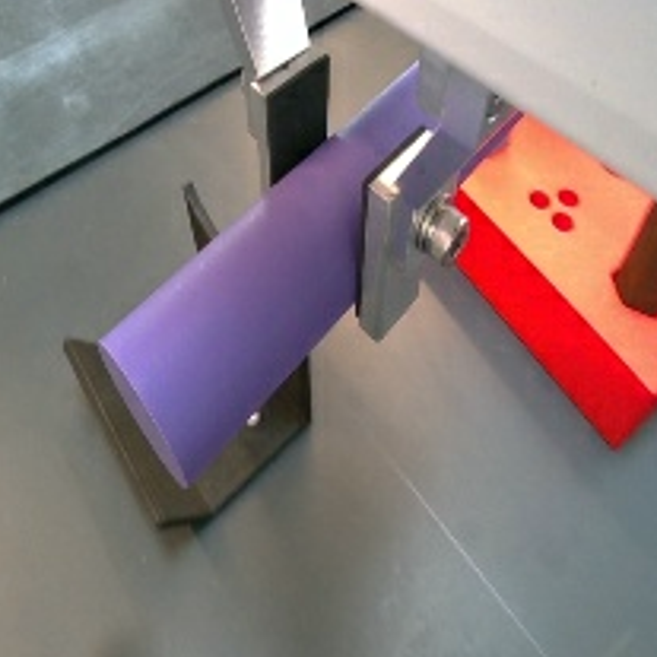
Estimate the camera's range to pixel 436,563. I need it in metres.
0.278
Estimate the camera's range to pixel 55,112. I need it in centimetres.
42.8
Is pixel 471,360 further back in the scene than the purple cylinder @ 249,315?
Yes.
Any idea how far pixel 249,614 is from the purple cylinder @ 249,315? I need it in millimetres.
188
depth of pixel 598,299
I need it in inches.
11.9
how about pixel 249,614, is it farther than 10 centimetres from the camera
Yes.
